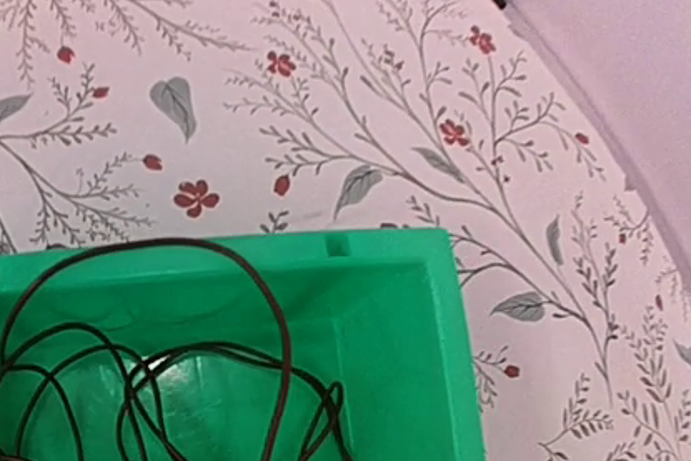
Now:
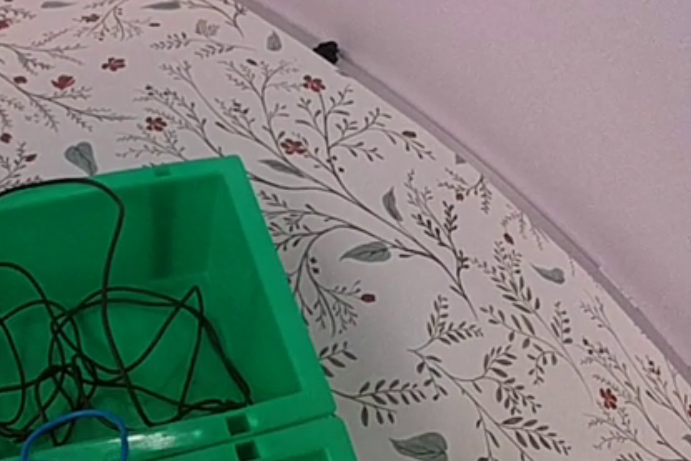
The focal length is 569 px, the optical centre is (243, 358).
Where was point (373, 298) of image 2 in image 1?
[517, 372]
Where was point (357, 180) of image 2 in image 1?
[522, 198]
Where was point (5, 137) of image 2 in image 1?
[65, 53]
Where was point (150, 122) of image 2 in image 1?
[274, 60]
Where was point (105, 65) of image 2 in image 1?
out of view
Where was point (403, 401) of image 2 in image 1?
out of view
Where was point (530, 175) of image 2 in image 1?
[690, 218]
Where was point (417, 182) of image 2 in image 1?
[583, 211]
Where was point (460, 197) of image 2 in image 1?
[623, 239]
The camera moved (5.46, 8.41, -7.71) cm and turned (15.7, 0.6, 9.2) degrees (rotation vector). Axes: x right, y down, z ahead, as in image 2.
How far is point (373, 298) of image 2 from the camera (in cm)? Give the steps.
In image 1: (517, 372)
Lens distortion: too large to triangulate
Estimated depth ≈ 30.8 cm
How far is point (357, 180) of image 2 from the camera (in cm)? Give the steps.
In image 1: (522, 198)
Lens distortion: too large to triangulate
Estimated depth ≈ 34.6 cm
